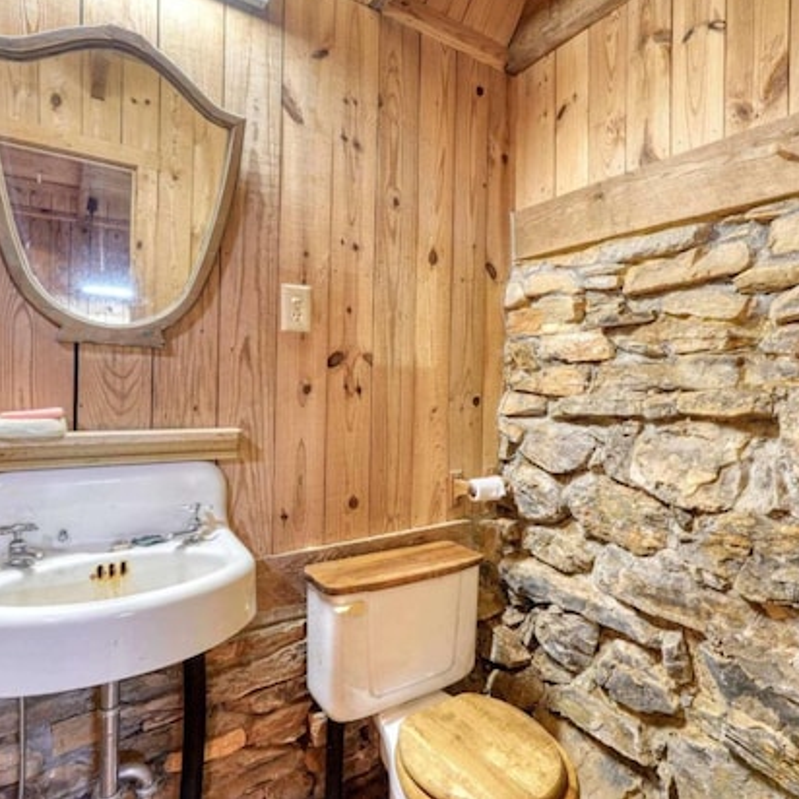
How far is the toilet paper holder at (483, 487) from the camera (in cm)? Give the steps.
Opposite edges: (452, 490), (507, 488)
Actual size ≈ 16.5 cm
Size in pixels = √((507 - 452)² + (490 - 488)²) = 55 px
Focal length ≈ 540 px
Depth = focal length × actual size / size in pixels = 540 × 16.5 / 55 = 162.0 cm
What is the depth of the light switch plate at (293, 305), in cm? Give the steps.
Opposite edges: (296, 283), (294, 332)
Actual size ≈ 12.4 cm
Size in pixels = √((296 - 294)² + (332 - 283)²) = 49 px
Depth = focal length × actual size / size in pixels = 540 × 12.4 / 49 = 136.7 cm
